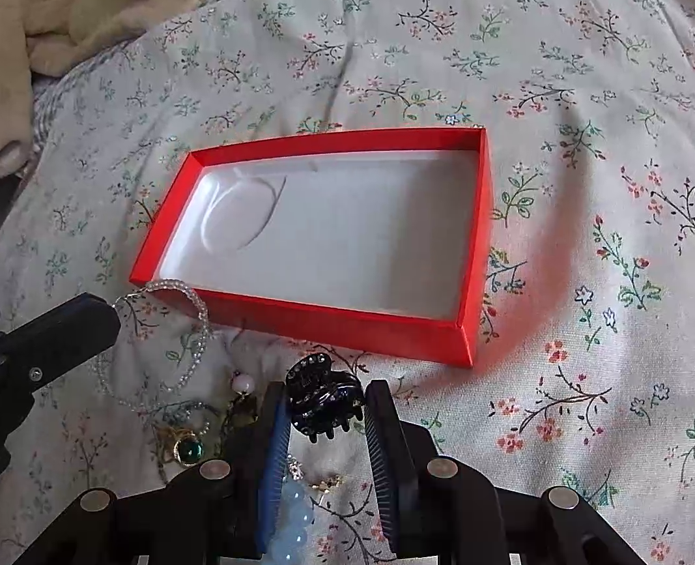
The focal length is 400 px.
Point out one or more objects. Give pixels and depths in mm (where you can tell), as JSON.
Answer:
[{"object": "pale blue bead bracelet", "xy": [289, 544]}, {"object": "clear bead strand", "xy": [170, 340]}, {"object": "pink bead", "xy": [242, 383], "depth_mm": 212}]

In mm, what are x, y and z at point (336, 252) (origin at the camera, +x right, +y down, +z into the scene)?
(-5, -14, 185)

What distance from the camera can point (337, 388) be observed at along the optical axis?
113mm

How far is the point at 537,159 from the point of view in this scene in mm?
212

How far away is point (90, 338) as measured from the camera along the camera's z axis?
0.402 ft

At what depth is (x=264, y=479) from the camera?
0.247ft

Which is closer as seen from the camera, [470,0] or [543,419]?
[543,419]

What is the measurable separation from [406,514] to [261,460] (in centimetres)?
3.3

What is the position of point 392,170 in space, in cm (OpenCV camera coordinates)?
(2.2, -5.4, 18.9)

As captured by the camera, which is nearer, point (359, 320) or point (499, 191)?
point (359, 320)

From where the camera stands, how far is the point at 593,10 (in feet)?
0.811

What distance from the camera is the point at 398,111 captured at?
257 mm

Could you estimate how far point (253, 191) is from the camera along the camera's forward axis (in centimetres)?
22.7

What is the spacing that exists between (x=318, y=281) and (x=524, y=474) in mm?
128

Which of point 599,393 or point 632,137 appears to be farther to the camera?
point 632,137

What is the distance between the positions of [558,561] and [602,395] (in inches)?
5.21

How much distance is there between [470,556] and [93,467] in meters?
0.270

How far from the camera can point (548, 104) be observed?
226mm
